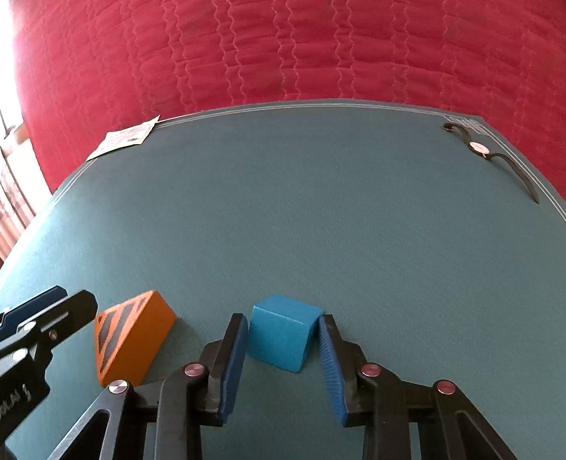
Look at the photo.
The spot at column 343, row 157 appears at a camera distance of 0.255 m.
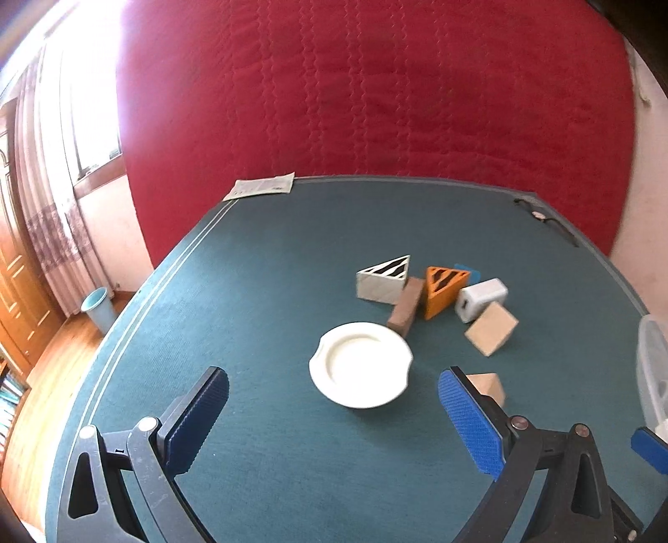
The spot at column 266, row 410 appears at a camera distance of 0.161 m.
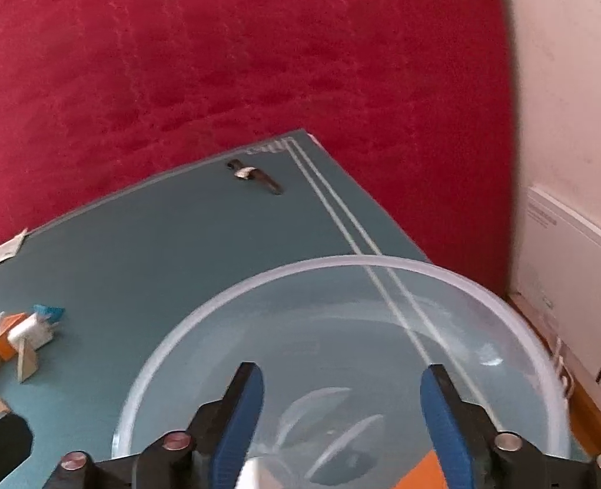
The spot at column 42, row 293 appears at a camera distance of 0.400 m.
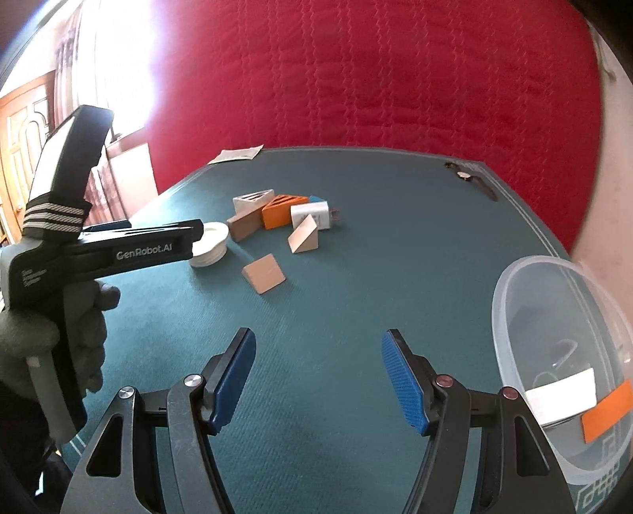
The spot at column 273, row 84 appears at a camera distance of 0.547 m.
